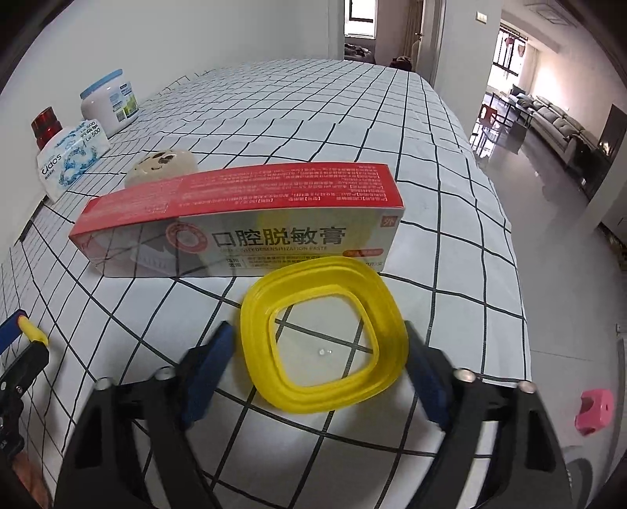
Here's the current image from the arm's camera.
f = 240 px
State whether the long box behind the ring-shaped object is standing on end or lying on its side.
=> Lying on its side
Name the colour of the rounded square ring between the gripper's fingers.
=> The ring is yellow.
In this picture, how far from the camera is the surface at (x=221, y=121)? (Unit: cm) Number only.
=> 28.1
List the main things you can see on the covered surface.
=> There is a long box, a rounded square ring, a bottle with a dark red cap, a white packet, a white tub with a blue lid and a small pale rounded object.
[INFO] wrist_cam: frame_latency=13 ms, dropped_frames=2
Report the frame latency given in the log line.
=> The frame latency is 13 ms.
